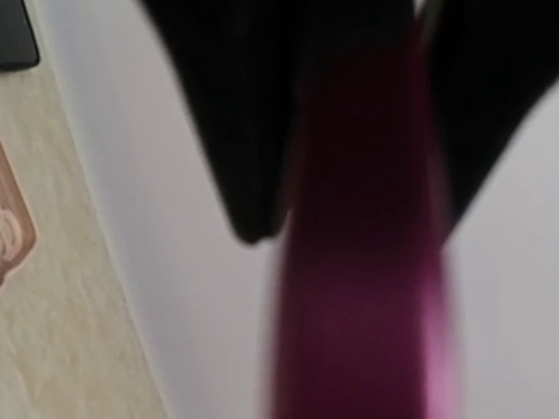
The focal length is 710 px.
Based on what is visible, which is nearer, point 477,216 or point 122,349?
point 122,349

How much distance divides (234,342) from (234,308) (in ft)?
0.104

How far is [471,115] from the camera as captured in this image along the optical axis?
58 millimetres

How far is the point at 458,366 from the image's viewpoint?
0.638m

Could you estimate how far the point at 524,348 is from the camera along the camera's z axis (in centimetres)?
63.5

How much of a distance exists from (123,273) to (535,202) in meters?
0.368

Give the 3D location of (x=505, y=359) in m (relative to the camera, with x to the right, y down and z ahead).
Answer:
(0.210, 0.139, 0.637)

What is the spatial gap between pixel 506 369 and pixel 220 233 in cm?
29.4

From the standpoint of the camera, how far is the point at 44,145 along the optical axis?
0.494 meters

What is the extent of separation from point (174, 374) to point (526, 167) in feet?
1.198

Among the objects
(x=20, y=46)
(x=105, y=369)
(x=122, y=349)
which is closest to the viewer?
(x=20, y=46)

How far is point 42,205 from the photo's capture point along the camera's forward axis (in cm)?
46.4

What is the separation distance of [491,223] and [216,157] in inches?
22.60

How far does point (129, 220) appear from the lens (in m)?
0.611

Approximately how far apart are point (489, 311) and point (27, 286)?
16.01 inches

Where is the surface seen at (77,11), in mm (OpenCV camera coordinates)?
(-168, -164, 577)

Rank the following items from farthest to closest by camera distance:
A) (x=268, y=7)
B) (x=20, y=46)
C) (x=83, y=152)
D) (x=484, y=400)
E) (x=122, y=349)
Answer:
(x=484, y=400), (x=83, y=152), (x=122, y=349), (x=20, y=46), (x=268, y=7)

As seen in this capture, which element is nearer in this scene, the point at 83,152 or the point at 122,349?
the point at 122,349

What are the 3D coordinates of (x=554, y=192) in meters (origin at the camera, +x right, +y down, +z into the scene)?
(0.243, -0.016, 0.606)

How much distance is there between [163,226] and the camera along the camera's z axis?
612 millimetres

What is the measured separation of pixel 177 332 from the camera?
631 millimetres

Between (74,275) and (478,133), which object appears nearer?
(478,133)

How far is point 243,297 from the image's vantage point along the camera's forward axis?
0.625 meters
